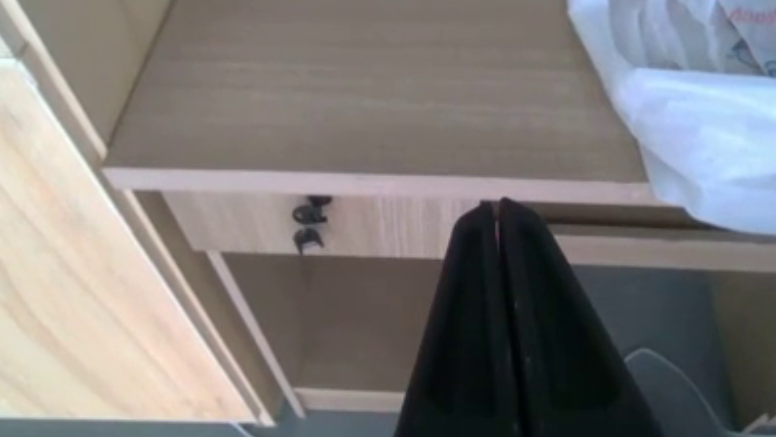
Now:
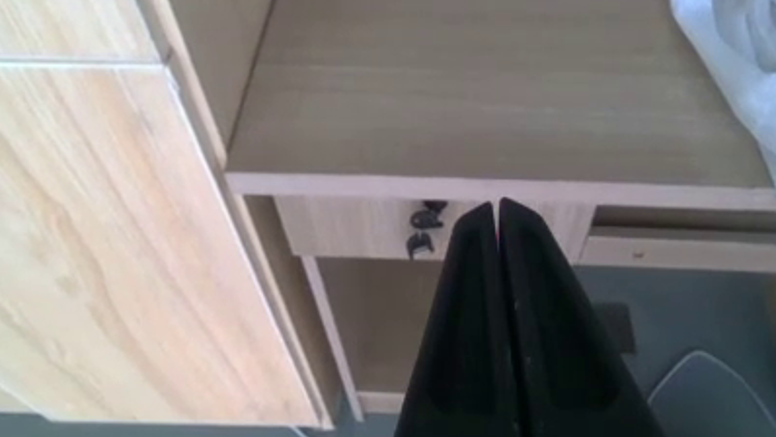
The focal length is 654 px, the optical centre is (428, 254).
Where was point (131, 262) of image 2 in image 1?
[31, 257]
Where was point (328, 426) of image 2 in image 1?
[268, 422]
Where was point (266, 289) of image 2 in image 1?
[171, 285]
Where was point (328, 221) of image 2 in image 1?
[219, 216]
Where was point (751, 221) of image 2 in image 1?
[644, 216]
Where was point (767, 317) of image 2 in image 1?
[713, 314]
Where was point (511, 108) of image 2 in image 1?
[396, 103]
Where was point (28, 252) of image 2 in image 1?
out of view
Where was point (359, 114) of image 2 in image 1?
[243, 109]
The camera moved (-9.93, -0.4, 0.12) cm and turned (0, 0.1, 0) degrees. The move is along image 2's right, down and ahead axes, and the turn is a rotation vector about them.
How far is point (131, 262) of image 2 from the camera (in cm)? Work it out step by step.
Same point in image 1: (31, 257)
Lens distortion: small
With the camera's turn undone = (31, 257) rotated by (0, -0.1, 0) degrees = (29, 257)
Shift in x = 29 - 131 = -102 px
Pixels from centre = 29 - 428 = -399 px
Depth = (focal length × move right - pixels from centre × move ahead) / shift = (654 × (-9.93) - (-399) × 0.12) / (-102) = (-6494.22 - (-47.88)) / (-102) = -6446.34 / (-102) = 63.2 cm
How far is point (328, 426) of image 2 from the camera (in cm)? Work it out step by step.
Same point in image 1: (268, 422)
Lens distortion: small
With the camera's turn undone = (268, 422) rotated by (0, -0.1, 0) degrees = (267, 422)
Shift in x = 267 - 328 = -61 px
Pixels from centre = 267 - 428 = -161 px
Depth = (focal length × move right - pixels from centre × move ahead) / shift = (654 × (-9.93) - (-161) × 0.12) / (-61) = (-6494.22 - (-19.32)) / (-61) = -6474.9 / (-61) = 106.1 cm
